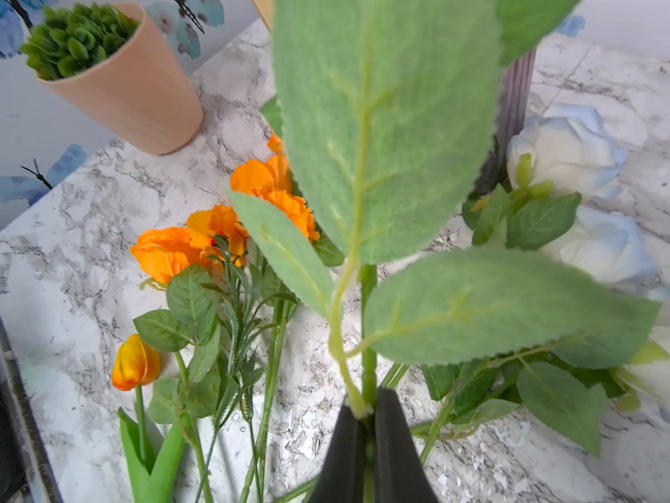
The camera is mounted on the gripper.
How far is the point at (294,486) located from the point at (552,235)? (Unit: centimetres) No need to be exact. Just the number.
25
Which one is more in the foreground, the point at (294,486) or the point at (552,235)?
point at (552,235)
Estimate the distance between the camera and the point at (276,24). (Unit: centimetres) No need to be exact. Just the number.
6
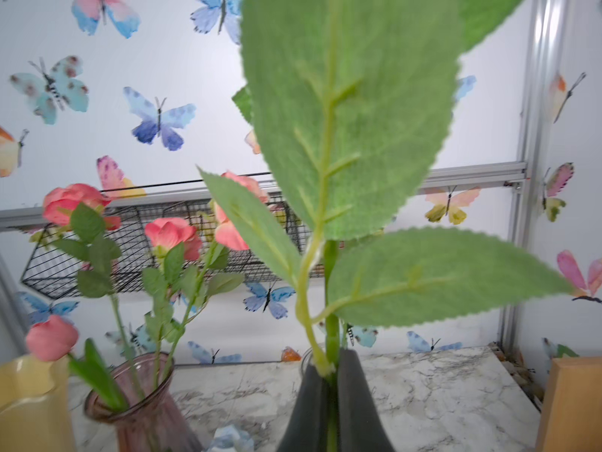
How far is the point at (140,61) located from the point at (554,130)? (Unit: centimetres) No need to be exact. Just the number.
79
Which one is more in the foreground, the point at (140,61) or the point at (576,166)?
point at (576,166)
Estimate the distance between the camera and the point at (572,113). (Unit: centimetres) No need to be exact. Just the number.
38
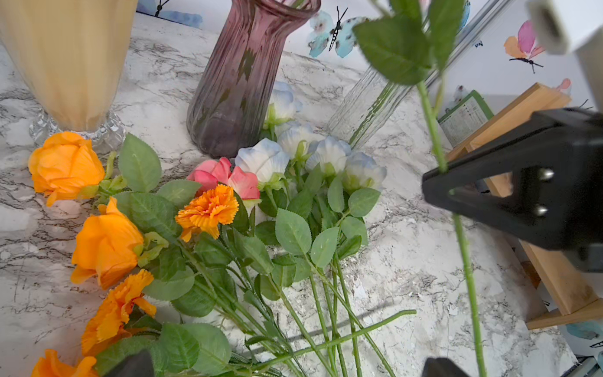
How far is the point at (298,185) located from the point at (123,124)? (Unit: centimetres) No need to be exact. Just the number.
24
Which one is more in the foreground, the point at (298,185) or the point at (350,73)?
point at (298,185)
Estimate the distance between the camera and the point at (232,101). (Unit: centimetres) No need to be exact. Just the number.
35
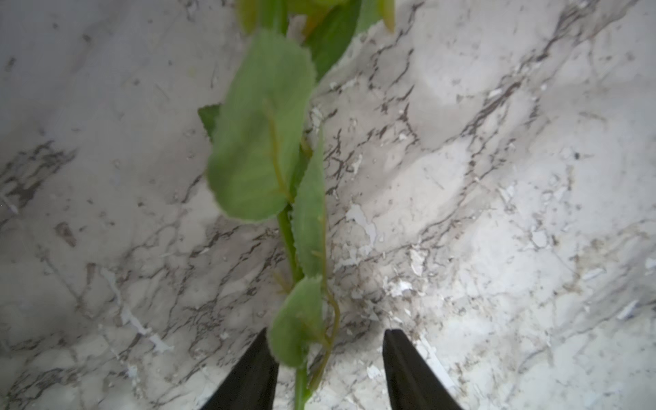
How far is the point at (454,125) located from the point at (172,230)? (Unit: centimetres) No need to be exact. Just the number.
13
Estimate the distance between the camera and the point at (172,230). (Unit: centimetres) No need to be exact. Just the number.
10
